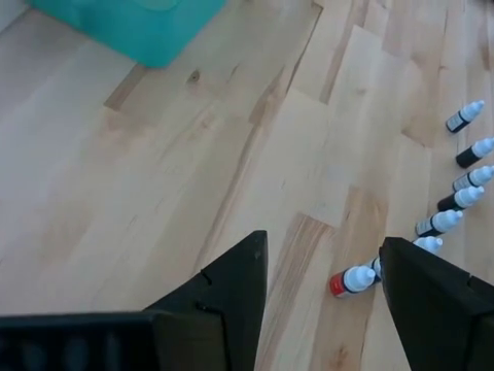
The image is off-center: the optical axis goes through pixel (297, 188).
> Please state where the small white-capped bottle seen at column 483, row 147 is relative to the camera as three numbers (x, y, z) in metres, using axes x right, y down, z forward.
[0.199, -0.043, 0.354]
